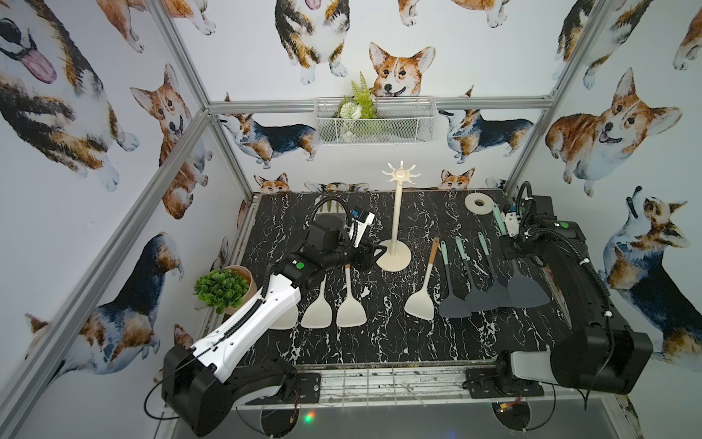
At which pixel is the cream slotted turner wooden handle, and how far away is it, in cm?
(421, 304), 88.9 cm
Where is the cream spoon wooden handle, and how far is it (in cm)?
(288, 320), 84.5 cm
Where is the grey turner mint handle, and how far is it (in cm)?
(474, 299), 92.2 cm
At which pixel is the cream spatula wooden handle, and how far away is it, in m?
(319, 314), 0.870 m
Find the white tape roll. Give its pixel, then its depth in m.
(477, 203), 1.190 m
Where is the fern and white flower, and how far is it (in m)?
(361, 105), 0.831 m
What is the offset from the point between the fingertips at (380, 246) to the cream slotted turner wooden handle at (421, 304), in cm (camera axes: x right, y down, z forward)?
14.1, 20.7, 15.1
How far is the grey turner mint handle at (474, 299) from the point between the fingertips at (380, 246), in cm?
42.5
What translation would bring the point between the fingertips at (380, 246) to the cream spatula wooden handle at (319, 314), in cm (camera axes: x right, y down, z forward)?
-18.8, 23.0, 13.2
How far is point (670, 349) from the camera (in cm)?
61.5
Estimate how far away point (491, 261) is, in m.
1.010
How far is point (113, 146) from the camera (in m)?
0.594
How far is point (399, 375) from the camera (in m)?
0.783
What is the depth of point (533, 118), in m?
1.014
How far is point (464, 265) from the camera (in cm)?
99.9
